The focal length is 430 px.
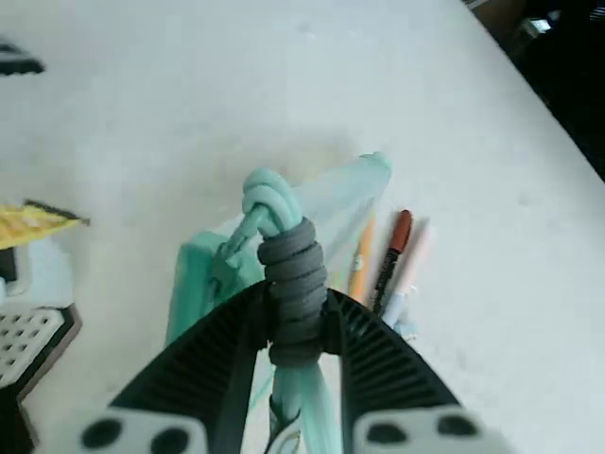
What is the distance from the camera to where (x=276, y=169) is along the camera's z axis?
369 millimetres

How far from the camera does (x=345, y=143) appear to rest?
394 mm

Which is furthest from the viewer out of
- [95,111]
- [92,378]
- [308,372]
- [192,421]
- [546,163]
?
[546,163]

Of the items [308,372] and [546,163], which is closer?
[308,372]

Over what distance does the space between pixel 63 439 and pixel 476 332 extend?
354 mm

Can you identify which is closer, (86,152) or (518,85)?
(86,152)

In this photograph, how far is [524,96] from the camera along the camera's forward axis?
0.461m

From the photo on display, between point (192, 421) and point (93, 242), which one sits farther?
point (93, 242)

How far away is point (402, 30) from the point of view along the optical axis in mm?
451

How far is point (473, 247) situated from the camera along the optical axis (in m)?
0.392

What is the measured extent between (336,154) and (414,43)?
16.5cm

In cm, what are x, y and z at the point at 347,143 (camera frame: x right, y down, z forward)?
(3.2, -7.8, 39.5)

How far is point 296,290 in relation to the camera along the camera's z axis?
117 millimetres

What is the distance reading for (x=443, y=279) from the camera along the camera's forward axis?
0.376 metres

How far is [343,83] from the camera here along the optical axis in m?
0.414

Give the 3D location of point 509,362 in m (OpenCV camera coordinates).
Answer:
(0.168, 0.116, 0.366)

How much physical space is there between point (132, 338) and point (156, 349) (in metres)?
0.018

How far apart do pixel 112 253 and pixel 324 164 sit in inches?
7.41

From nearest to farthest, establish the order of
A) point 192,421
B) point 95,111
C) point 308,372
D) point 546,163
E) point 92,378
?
point 192,421
point 308,372
point 92,378
point 95,111
point 546,163

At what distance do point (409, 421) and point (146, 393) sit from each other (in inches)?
1.97

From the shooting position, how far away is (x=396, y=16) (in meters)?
0.455

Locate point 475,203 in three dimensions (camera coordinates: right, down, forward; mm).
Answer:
(156, -22, 407)

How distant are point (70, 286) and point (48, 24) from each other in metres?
0.234
